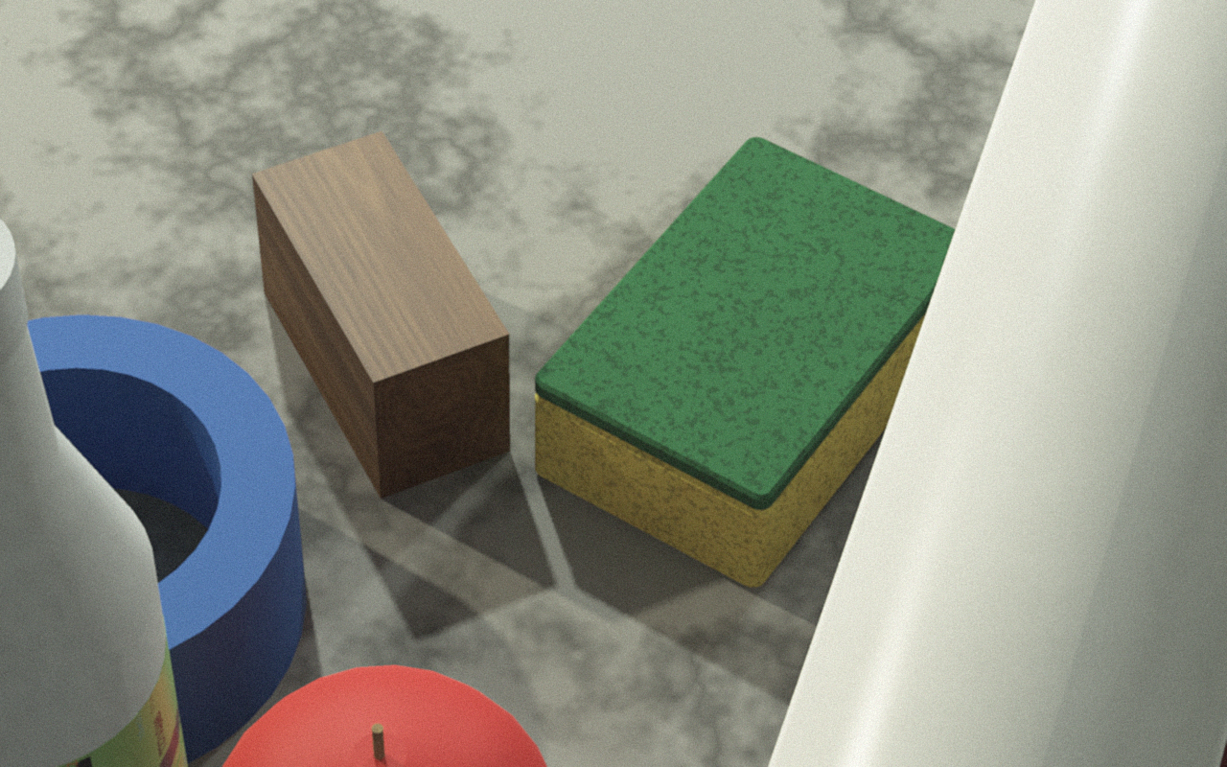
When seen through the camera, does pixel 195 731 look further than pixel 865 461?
No

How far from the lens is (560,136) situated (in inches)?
33.78

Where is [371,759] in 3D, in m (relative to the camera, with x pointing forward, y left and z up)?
(0.631, 0.052, -0.080)

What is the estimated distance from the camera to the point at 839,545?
2.506 ft

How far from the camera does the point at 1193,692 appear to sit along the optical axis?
16.73 inches

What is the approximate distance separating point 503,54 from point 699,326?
0.512 ft

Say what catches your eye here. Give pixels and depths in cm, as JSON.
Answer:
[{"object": "sponge", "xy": [742, 360], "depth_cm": 75.2}]

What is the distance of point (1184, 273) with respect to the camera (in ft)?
1.474

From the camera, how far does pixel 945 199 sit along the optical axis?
845 millimetres

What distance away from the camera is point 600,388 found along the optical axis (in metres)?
0.745

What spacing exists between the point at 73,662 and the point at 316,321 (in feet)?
0.720

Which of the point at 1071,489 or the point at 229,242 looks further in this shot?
the point at 229,242

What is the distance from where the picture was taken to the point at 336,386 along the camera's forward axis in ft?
2.536

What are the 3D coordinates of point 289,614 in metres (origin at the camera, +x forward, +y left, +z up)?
(0.725, 0.079, -0.056)

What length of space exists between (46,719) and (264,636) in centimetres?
14.5

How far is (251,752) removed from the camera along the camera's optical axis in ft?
2.112

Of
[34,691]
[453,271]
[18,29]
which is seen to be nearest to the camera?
[34,691]

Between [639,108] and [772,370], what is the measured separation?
0.143 metres
